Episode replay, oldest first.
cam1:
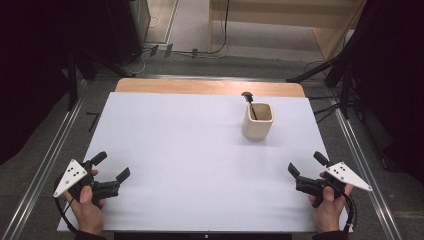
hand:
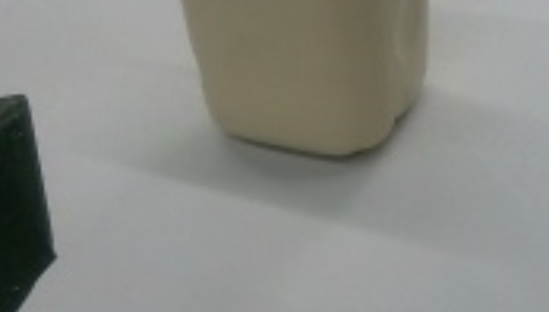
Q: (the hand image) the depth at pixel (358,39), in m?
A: 0.240 meters
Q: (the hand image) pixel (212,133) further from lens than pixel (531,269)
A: yep
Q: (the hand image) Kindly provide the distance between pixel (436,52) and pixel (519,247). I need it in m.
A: 0.143 meters
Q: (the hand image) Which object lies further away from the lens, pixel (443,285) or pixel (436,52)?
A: pixel (436,52)
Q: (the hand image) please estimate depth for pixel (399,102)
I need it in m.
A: 0.273 meters
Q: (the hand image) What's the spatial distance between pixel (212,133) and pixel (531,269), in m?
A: 0.149 meters
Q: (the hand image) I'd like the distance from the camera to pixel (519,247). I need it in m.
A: 0.219 meters
